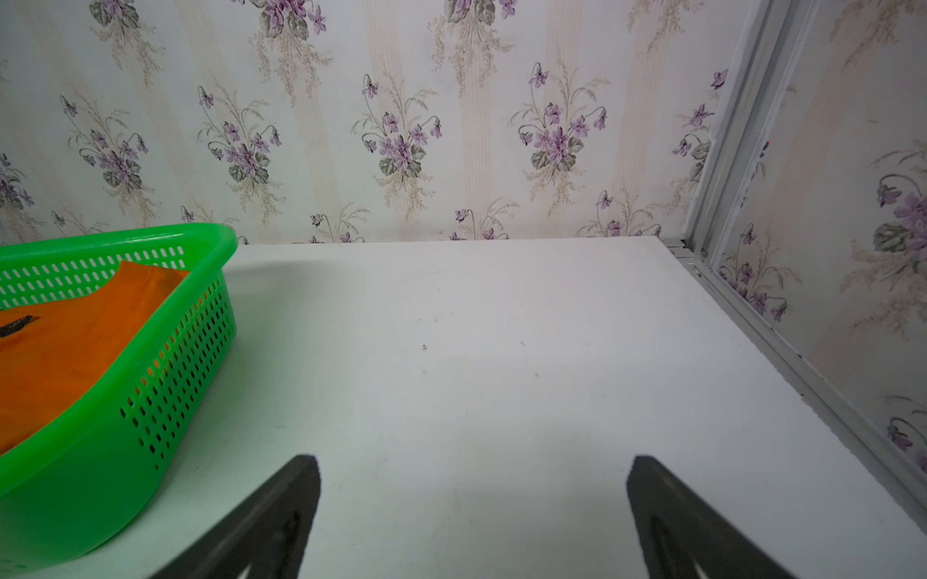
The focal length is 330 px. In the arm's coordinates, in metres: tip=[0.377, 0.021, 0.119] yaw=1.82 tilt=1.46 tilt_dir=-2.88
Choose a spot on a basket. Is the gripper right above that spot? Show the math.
Basket: at (165, 361)
Going straight down, the gripper lands: below the image
Gap right in the image ≈ -0.202 m
Gap up in the image ≈ 0.100 m
Image right, in the arm's axes = (cos(yaw), sin(yaw)) = (cos(1.82), sin(1.82)) = (-0.247, 0.969)
Image up, in the arm's axes = (-sin(yaw), cos(yaw)) = (-0.969, -0.247)
Move = gap right × image right + gap up × image up = -0.202 × (-0.247, 0.969) + 0.100 × (-0.969, -0.247) = (-0.047, -0.220) m
New position = tip + move = (0.377, 0.021) + (-0.047, -0.220) = (0.330, -0.199) m
Distance to move = √((-0.047)² + (-0.220)²) = 0.225 m
Lined up (within 0.02 m)? 0.225 ≥ 0.02, so no
